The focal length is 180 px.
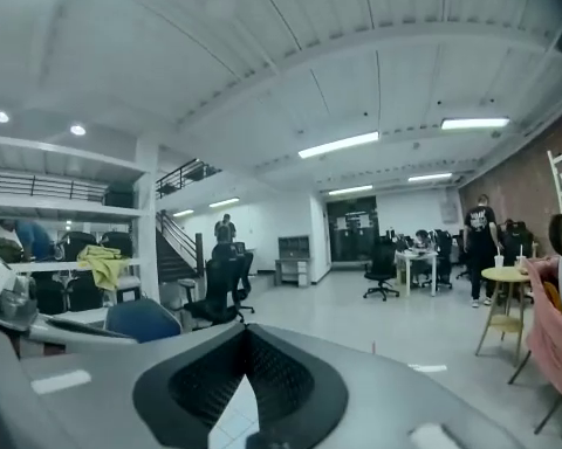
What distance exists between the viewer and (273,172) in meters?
3.862

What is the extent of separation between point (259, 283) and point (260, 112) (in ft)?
10.767

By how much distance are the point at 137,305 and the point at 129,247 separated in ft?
2.530

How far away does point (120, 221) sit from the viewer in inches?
52.16

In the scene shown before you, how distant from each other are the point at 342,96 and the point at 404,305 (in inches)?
120.37

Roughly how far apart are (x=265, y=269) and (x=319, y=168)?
294.2 cm

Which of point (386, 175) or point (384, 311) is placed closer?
point (384, 311)

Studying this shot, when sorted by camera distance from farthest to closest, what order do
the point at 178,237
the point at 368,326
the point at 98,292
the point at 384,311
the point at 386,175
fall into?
1. the point at 178,237
2. the point at 386,175
3. the point at 384,311
4. the point at 368,326
5. the point at 98,292

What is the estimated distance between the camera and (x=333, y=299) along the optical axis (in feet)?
10.031

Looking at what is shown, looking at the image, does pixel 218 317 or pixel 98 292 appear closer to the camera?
pixel 98 292

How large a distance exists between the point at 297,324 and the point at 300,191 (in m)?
3.316

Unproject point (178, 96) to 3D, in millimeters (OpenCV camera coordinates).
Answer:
(-1114, -1532, 1597)

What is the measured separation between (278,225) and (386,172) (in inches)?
125.55

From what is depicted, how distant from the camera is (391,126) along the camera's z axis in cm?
254.1

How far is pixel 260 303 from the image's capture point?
3.024 meters

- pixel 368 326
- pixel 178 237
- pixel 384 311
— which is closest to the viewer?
pixel 368 326

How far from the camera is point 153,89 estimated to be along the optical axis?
1377mm

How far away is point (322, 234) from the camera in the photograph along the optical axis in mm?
5206

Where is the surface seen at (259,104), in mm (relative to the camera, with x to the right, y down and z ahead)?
(-224, -1522, 2011)

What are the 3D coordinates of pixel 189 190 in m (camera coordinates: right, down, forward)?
(-2.709, -1.081, 4.775)

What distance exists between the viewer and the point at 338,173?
446.8cm

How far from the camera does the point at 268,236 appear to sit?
484.7 centimetres

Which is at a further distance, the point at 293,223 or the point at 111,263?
the point at 293,223
